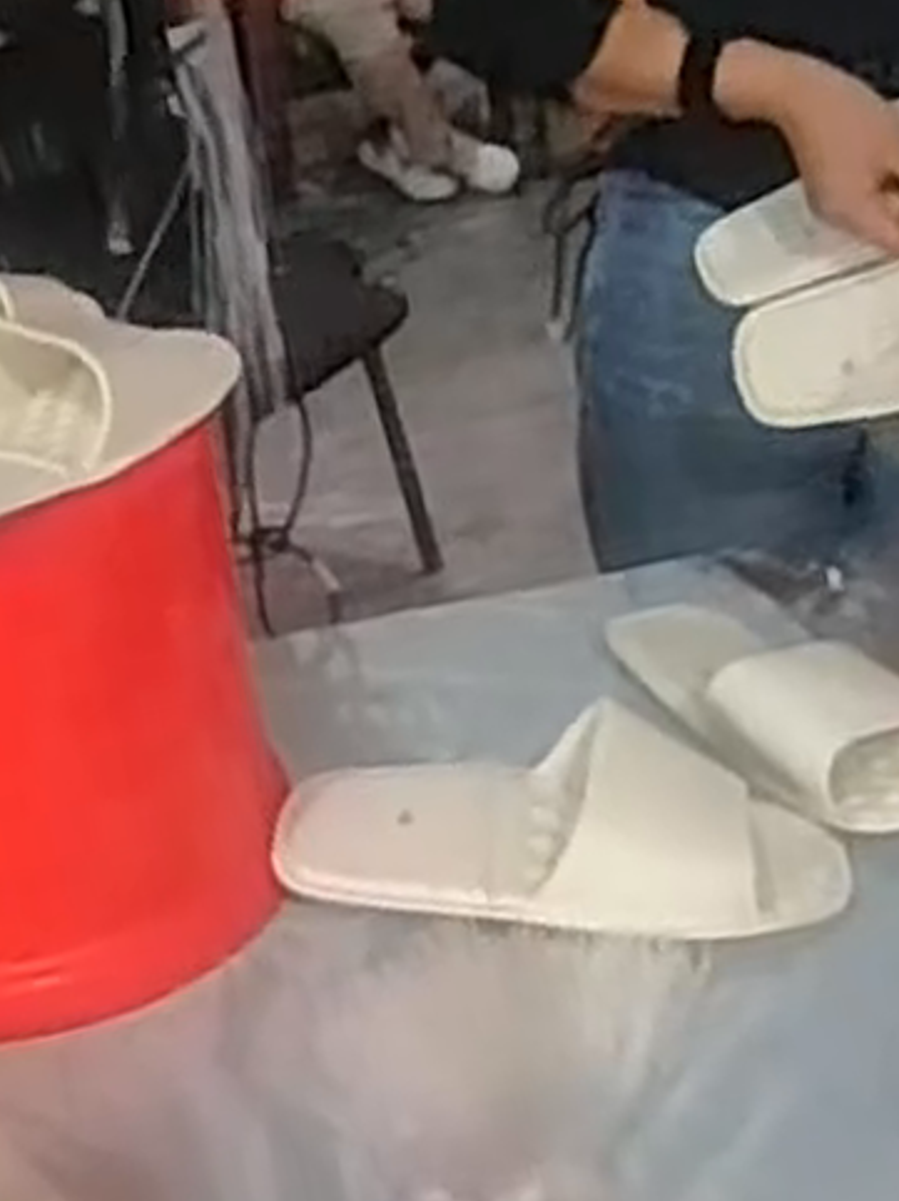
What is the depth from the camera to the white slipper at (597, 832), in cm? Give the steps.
Edges: (278, 814), (853, 876)
Physical span parallel to the image plane ≈ 27.9 cm
Apparent span = √((853 - 278)² + (876 - 814)²) = 578 px
Focal length ≈ 1950 px
Distance = focal length · physical span / apparent span = 1950 · 27.9 / 578 = 94.1 cm
